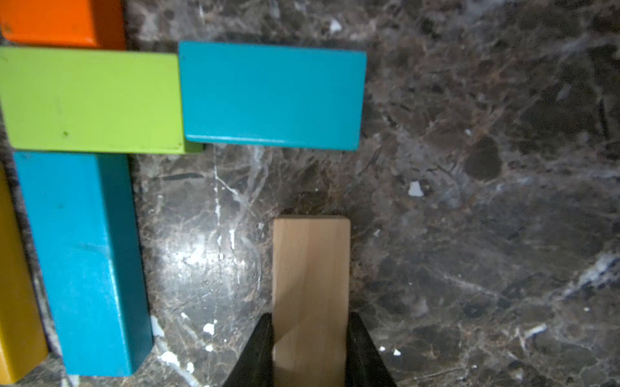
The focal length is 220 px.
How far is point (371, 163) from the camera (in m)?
0.092
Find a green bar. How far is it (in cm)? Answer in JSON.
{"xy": [82, 100], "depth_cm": 7.2}
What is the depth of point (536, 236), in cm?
9.9
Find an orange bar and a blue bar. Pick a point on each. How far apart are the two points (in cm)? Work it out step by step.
Orange bar: at (69, 23), depth ≈ 6.8 cm
Blue bar: at (276, 95), depth ≈ 7.3 cm
Difference across the image ≈ 6.7 cm
Depth difference = 7.3 - 6.8 = 0.5 cm
Straight-line distance = √(difference across the image² + depth difference²) = √(6.7² + 0.5²) = 6.7 cm
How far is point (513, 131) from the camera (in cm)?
9.0
